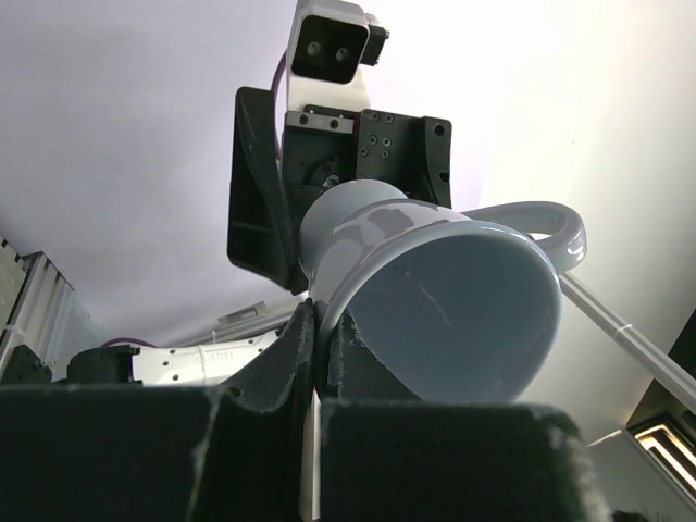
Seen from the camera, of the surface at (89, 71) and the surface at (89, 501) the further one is the surface at (89, 71).
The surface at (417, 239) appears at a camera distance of 11.8 cm.
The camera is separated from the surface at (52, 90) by 56.0 cm.
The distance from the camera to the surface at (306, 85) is 27.2 cm.
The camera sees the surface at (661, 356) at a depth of 73.9 cm.
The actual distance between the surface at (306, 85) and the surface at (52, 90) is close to 47.9 cm.
